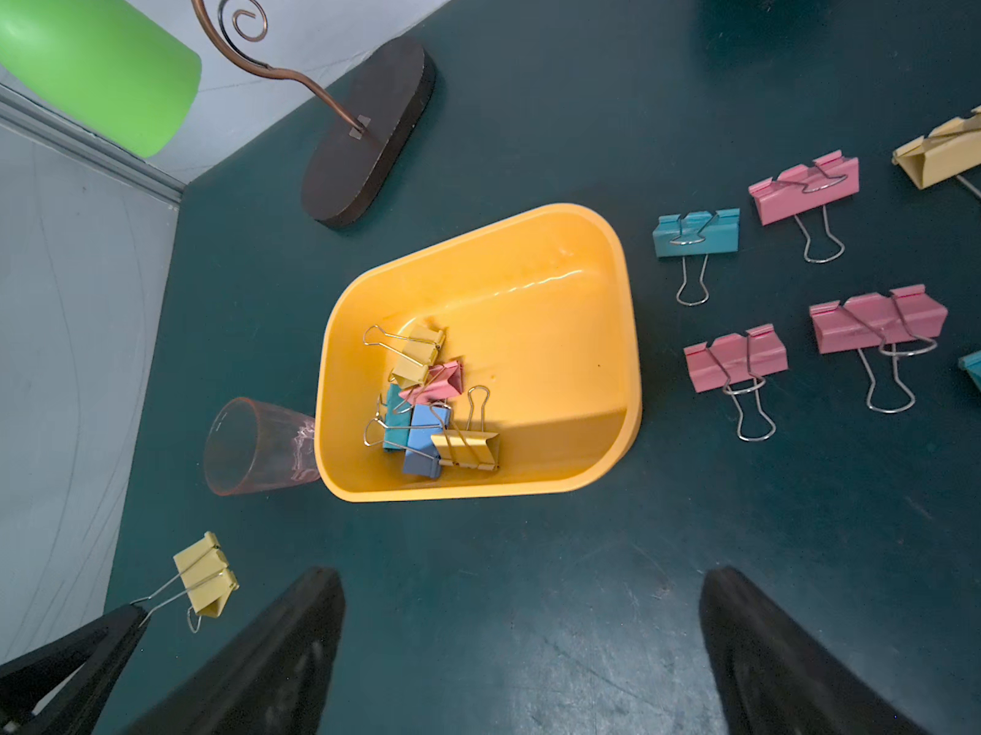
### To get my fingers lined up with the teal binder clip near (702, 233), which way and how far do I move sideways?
12.1 centimeters to the right

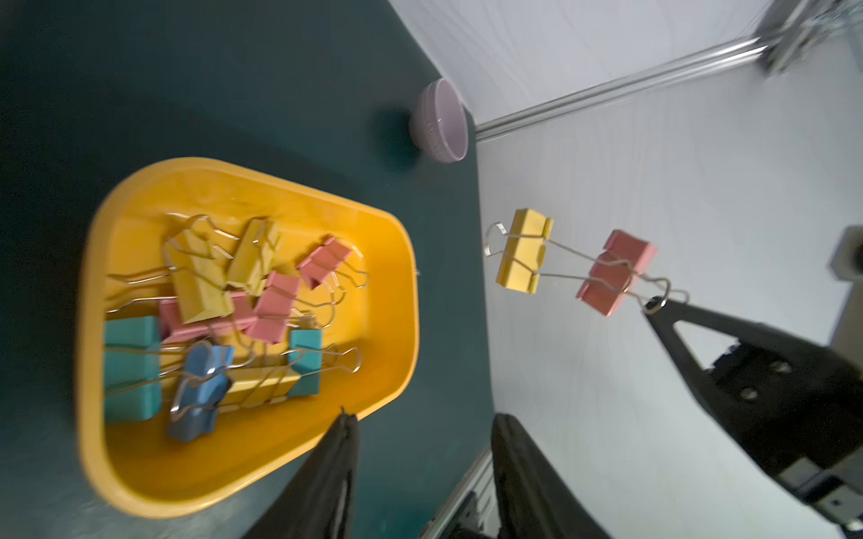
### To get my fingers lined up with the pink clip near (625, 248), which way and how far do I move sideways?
12.6 centimeters to the right

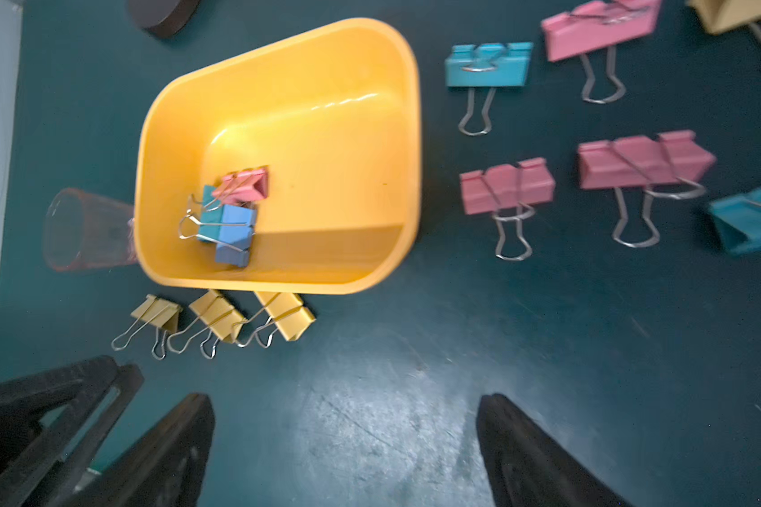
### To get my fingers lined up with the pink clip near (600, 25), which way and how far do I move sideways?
16.1 centimeters to the right

